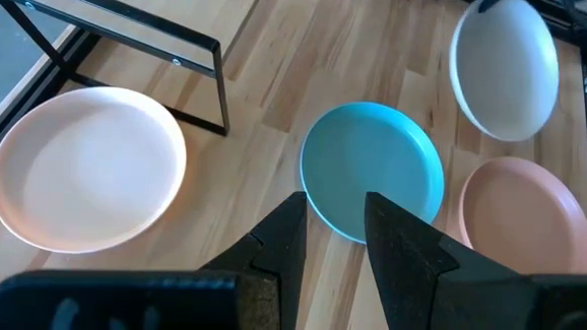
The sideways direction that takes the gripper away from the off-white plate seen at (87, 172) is right.
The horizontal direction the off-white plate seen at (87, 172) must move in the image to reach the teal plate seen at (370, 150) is right.
